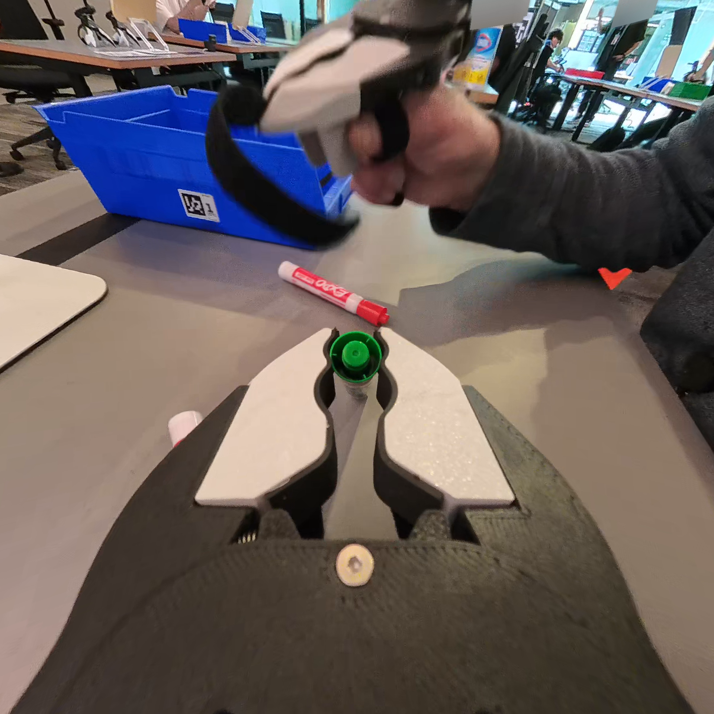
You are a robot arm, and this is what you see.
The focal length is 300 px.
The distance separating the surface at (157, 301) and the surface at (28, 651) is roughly 23.0 cm.
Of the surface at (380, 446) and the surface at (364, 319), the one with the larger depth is the surface at (364, 319).
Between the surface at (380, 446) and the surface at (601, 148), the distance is 536.1 cm.
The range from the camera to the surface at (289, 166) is 28.1 cm.
